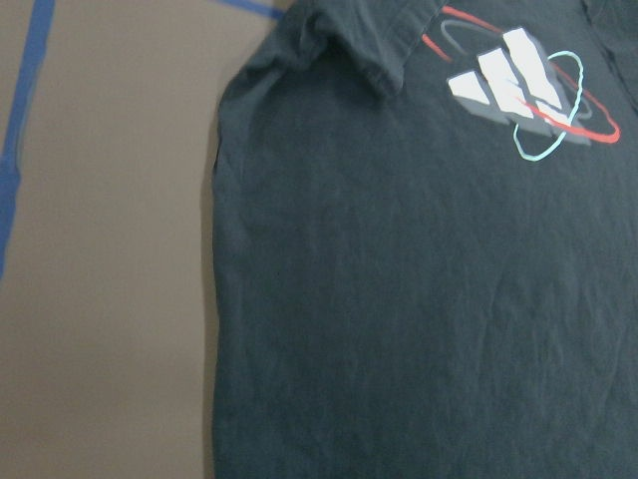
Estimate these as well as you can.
| farther one between the spot at pixel (548, 284) and the spot at pixel (216, 229) | the spot at pixel (548, 284) |
| more distant: the spot at pixel (52, 388) or the spot at pixel (623, 305) | the spot at pixel (623, 305) |
| d(the spot at pixel (354, 416), the spot at pixel (623, 305)) | 27.1 cm |
| the spot at pixel (354, 416) depth value | 25.5 cm |
| the spot at pixel (216, 258) range from camera | 24.7 cm |
